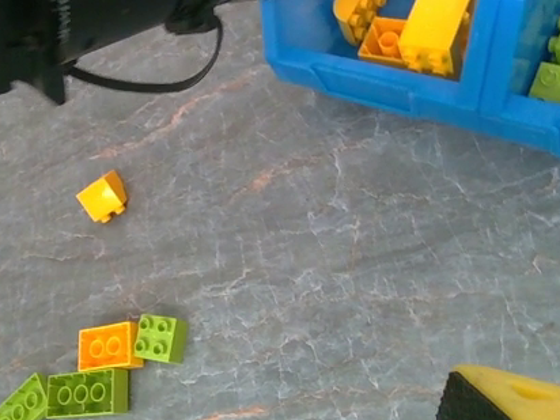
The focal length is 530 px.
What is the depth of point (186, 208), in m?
0.444
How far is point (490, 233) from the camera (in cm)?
32.8
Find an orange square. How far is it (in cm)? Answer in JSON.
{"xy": [108, 345], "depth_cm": 40.5}
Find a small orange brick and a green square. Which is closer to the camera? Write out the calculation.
Small orange brick: at (102, 196), depth ≈ 46.3 cm
Green square: at (159, 336), depth ≈ 39.0 cm
Comparison: 39.0 < 46.3
Closer to the camera: green square
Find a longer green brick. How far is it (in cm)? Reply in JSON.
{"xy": [86, 392], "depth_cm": 39.9}
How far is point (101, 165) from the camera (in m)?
0.510
